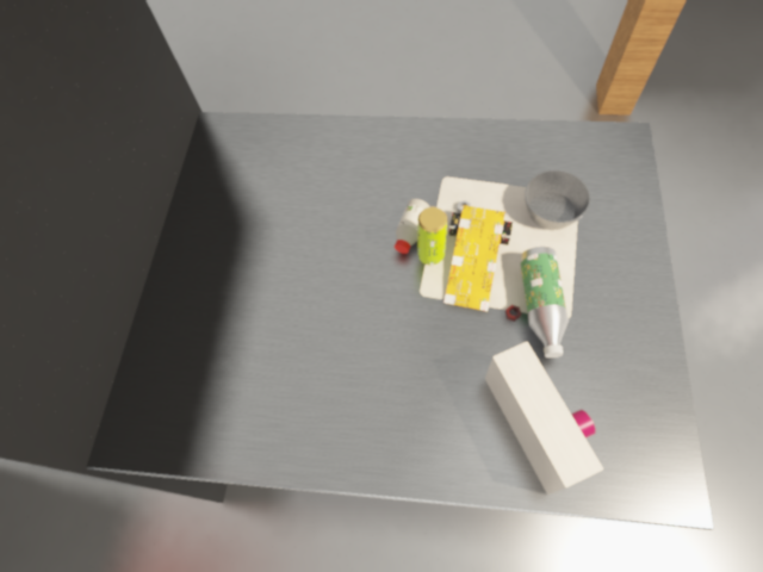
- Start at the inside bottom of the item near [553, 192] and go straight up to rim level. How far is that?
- About 5 cm
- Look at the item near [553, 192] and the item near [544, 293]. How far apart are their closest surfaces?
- About 6 cm
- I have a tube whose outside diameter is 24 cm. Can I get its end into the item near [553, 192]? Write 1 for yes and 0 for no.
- 0
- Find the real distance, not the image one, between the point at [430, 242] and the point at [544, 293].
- About 22 cm
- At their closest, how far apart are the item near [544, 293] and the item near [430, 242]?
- About 14 cm
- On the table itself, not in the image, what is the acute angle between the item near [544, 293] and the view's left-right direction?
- About 89 degrees
